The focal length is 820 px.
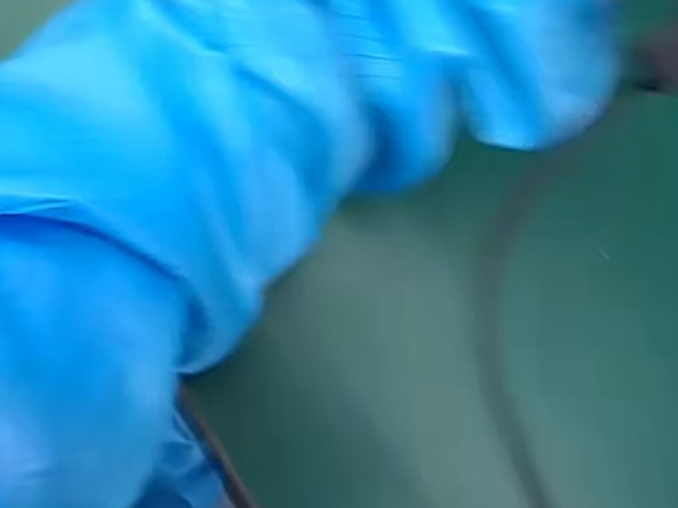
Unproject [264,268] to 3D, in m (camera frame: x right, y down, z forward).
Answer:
(-0.024, 0.004, 0.271)

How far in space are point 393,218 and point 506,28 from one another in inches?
6.36

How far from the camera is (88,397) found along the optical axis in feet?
0.641

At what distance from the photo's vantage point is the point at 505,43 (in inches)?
8.94

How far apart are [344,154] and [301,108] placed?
0.93 inches

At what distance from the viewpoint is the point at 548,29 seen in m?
0.225

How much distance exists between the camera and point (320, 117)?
25.7 cm

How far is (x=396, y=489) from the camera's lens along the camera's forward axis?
15.04 inches

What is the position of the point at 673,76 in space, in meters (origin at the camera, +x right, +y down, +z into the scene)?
(0.090, -0.048, 0.219)

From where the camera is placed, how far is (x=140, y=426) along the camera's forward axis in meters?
0.216

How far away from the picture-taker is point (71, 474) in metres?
0.193

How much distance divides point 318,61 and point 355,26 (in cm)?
1.7

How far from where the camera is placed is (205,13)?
0.258 metres

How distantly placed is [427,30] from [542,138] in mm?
48

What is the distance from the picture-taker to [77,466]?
0.639 feet

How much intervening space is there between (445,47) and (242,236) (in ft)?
0.283

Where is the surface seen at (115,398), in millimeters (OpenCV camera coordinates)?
(-54, 34, 204)
